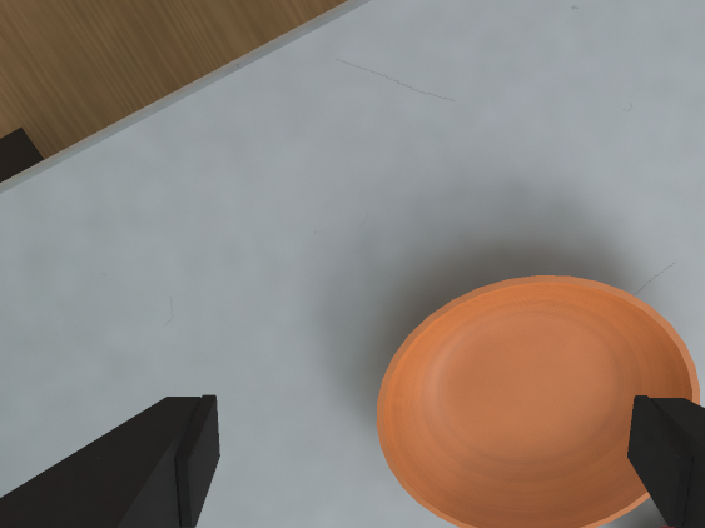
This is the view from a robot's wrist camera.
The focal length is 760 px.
Report the depth value at the bowl seen at x=529, y=404. No need to be exact. Answer: around 33cm
Let me know the depth of the spot at pixel x=221, y=318. No need to be exact. Answer: around 33cm
The spot at pixel x=506, y=304 — depth? No need to be exact. Answer: around 31cm
Say how far the bowl seen at x=529, y=404 is from the spot at pixel x=499, y=83. No need to be exact. Answer: around 14cm
Depth of the spot at pixel x=499, y=83 from the viewer? No need to be exact. Answer: around 28cm
Report the depth value at the spot at pixel x=124, y=217. No need to be exact. Answer: around 31cm
